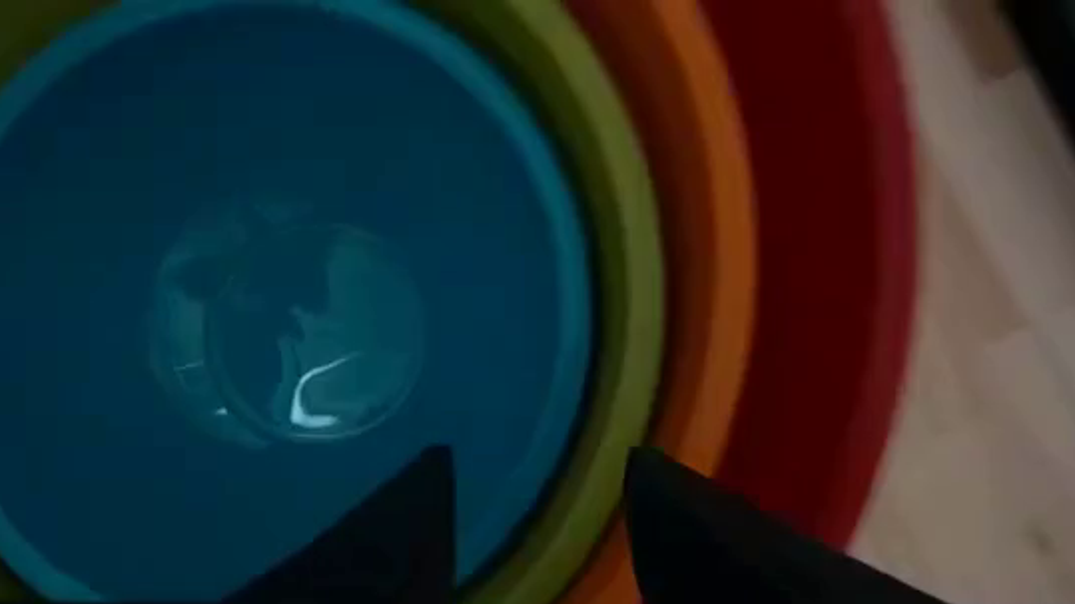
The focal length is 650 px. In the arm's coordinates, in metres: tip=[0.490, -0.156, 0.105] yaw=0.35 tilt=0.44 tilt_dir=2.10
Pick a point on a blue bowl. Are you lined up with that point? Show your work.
Blue bowl: pixel (254, 292)
Spot straight below the gripper: (537, 459)
Gap right in the picture ≈ -0.080 m
Gap up in the picture ≈ 0.043 m
Picture right, in the arm's axes = (cos(yaw), sin(yaw)) = (cos(0.35), sin(0.35)) = (0.939, 0.343)
Picture up, in the arm's axes = (-sin(yaw), cos(yaw)) = (-0.343, 0.939)
Move = gap right * picture right + gap up * picture up = -0.080 * (0.939, 0.343) + 0.043 * (-0.343, 0.939) = (-0.090, 0.013) m
Goal = tip + move = (0.490, -0.156) + (-0.090, 0.013) = (0.400, -0.143) m
Distance to move = sqrt((-0.090)^2 + 0.013^2) = 0.091 m
Lined up (within 0.02 m)? 0.091 >= 0.02, so no
